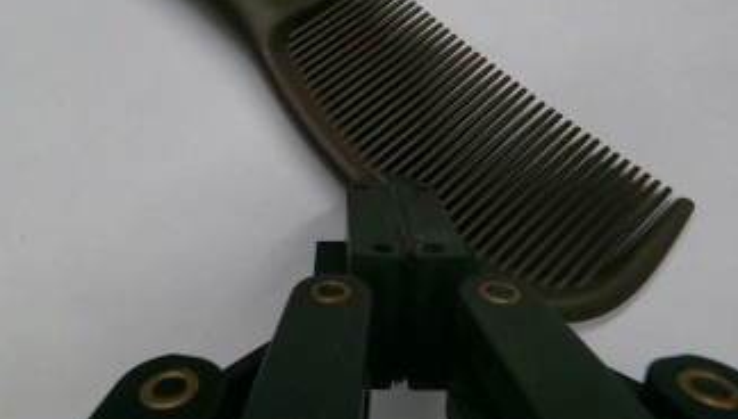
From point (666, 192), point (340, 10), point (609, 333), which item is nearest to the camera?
point (609, 333)

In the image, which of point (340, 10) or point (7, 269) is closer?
point (7, 269)

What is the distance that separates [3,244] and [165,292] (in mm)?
43

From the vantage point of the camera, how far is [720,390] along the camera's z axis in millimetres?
58

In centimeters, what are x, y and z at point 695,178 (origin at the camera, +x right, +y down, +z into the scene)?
(7.5, -0.7, 11.5)

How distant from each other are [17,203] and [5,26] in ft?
0.208

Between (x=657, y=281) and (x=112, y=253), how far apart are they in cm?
11.8

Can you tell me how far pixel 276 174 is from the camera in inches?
4.51

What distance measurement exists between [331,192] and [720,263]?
8.4cm

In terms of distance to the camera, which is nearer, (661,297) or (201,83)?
(661,297)

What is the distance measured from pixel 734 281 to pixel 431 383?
72 mm

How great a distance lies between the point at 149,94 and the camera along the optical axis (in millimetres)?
131

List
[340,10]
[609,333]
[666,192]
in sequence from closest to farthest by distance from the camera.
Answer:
[609,333]
[666,192]
[340,10]

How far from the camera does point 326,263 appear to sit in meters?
0.087

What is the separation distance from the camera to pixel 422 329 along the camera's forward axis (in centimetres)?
7.7

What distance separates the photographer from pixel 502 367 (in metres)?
0.058

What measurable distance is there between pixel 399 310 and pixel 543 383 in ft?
0.089

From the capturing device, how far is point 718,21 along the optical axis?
134mm

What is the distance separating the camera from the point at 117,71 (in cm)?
13.5

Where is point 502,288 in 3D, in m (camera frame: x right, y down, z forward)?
(0.020, 0.012, 0.073)

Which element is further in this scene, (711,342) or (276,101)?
(276,101)

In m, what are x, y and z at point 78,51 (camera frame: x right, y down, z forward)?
(-0.083, -0.045, 0.138)

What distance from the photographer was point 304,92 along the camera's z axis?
116mm
